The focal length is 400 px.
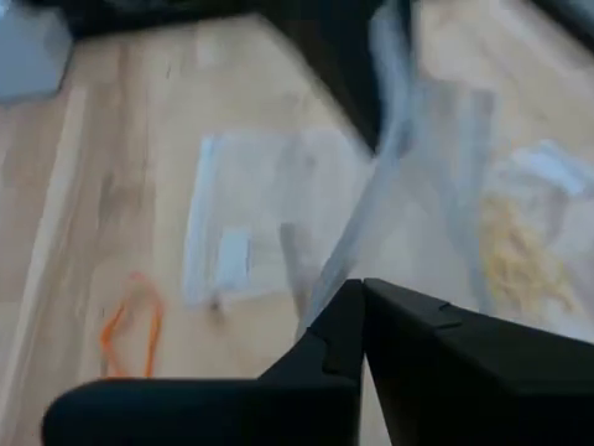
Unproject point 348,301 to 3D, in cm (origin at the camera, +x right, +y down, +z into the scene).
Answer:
(1.1, 1.7, 8.8)

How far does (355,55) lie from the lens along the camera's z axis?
0.258 feet

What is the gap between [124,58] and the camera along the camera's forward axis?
45.7cm

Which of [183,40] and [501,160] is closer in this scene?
[501,160]

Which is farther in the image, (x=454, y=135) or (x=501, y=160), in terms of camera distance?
(x=454, y=135)

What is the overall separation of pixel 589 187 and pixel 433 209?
0.125 meters

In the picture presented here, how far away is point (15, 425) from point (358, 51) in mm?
270

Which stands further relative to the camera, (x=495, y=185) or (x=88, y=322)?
(x=495, y=185)

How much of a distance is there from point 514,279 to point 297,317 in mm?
145

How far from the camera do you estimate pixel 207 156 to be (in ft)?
1.149

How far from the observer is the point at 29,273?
0.292 metres

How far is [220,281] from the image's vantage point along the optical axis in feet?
0.902

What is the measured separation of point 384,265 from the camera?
270 mm

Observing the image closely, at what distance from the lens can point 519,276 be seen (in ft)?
0.839

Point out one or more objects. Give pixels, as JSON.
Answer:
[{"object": "orange band", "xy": [133, 325]}]

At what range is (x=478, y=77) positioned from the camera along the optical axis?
0.391m

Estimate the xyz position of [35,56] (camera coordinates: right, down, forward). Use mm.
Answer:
(-248, -158, 395)

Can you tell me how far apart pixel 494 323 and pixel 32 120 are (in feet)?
1.488
